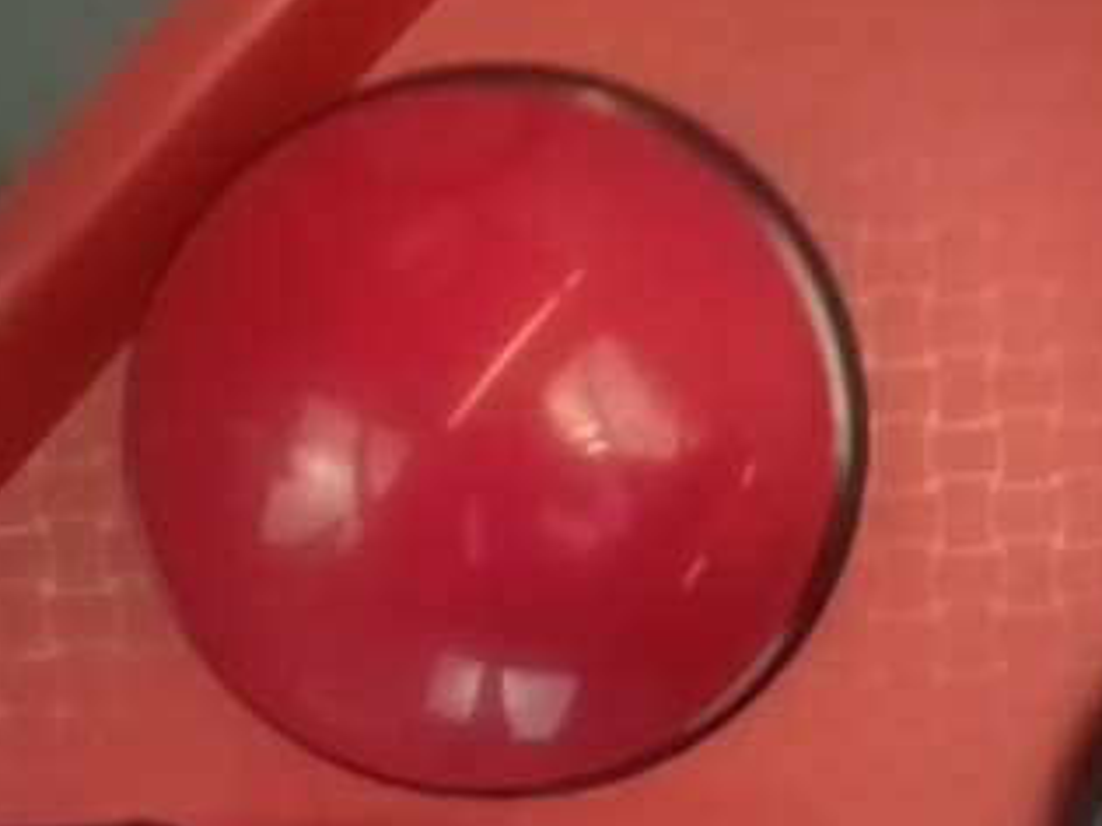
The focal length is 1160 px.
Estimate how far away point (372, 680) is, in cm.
11.6
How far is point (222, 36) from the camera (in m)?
0.125
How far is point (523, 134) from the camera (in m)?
0.114
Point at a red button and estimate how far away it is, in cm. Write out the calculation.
Location: (495, 404)
Opposite edges: (496, 71), (496, 792)
Apparent span = 792 - 71 = 721 px
True span ≈ 7.5 cm
Depth = focal length × true span / apparent span = 1160 × 7.5 / 721 = 12.1 cm
